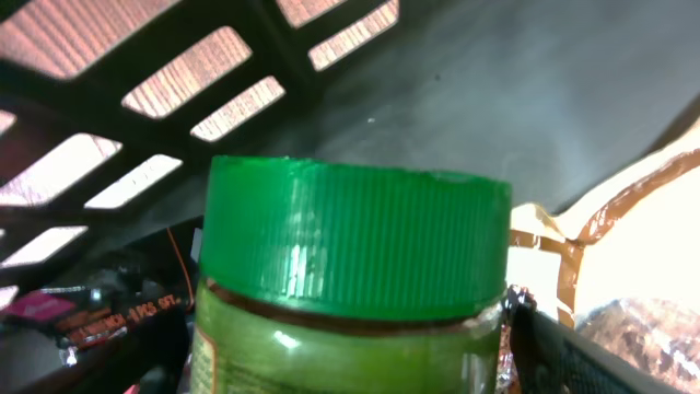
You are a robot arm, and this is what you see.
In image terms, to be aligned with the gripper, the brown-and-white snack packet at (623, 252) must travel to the left.
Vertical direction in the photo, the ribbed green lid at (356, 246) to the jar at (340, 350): down.
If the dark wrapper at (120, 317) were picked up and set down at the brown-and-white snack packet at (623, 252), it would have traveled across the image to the right.
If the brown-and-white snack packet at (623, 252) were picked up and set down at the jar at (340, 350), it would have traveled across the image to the left.
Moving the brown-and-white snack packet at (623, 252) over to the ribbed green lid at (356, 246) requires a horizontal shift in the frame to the left.
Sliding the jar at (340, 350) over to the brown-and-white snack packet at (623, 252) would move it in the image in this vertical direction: up.
